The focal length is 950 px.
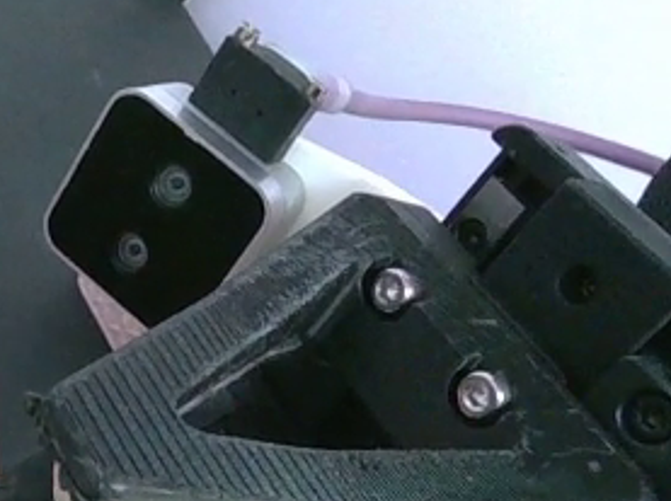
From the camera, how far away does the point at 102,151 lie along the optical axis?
7.72 inches

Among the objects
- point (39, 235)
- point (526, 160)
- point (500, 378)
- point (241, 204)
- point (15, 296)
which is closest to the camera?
point (500, 378)

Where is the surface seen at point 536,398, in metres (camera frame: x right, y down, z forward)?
(0.028, 0.021, 0.139)

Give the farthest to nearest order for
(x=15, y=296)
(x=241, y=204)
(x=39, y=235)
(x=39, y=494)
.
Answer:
(x=39, y=235)
(x=15, y=296)
(x=241, y=204)
(x=39, y=494)

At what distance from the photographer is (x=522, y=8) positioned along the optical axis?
32.23 inches

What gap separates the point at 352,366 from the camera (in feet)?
0.491

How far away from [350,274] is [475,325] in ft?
0.066

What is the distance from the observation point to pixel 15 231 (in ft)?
1.558

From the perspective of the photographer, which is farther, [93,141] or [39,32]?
[39,32]

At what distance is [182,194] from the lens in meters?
0.192

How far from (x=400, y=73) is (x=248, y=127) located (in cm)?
67.6

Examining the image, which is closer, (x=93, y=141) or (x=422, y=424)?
(x=422, y=424)

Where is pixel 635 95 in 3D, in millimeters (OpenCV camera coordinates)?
(223, -116, 779)

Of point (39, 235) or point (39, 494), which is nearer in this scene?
point (39, 494)

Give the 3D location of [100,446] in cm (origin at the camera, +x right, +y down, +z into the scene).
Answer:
(-2.5, 2.1, 9.9)

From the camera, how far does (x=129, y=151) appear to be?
0.194 metres

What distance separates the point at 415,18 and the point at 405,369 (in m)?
0.745

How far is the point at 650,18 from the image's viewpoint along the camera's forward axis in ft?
2.550

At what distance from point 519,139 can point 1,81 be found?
457 mm

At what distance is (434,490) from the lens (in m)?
0.118

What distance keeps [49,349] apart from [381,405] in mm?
329

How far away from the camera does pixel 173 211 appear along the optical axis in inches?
7.62

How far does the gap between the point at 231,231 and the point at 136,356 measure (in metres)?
0.079
